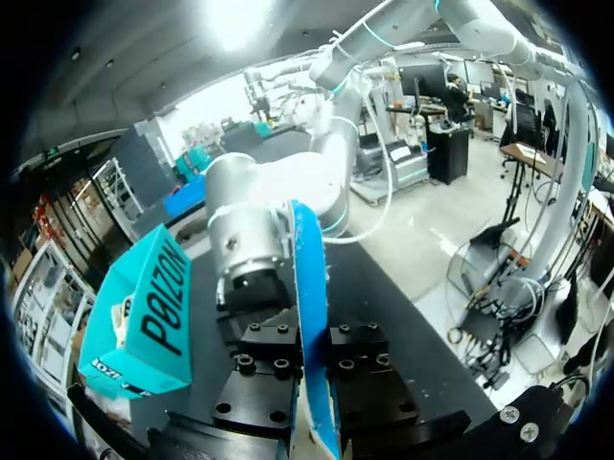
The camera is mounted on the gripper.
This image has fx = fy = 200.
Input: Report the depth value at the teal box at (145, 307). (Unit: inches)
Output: about 9.9 inches
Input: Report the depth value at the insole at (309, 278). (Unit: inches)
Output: about 3.5 inches
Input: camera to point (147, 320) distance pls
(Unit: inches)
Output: about 9.5 inches
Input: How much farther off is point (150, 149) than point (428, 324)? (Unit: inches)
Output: about 35.9 inches
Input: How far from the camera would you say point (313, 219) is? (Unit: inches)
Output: about 3.7 inches
